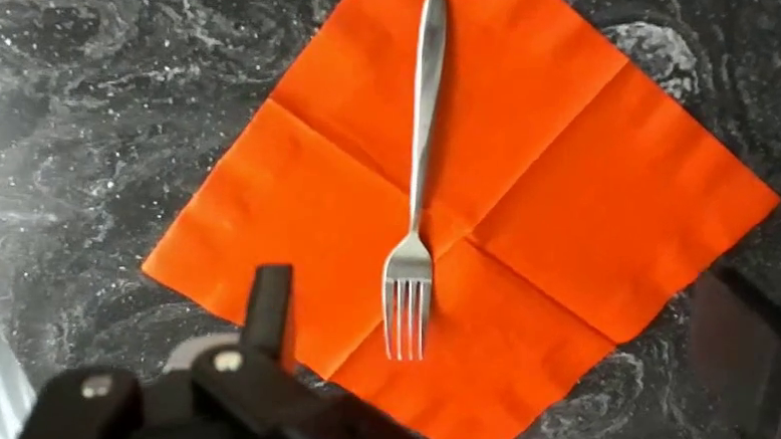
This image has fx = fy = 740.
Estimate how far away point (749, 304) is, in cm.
13.8
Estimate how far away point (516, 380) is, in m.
0.444
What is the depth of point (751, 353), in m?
0.136
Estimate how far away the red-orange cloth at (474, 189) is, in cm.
40.1
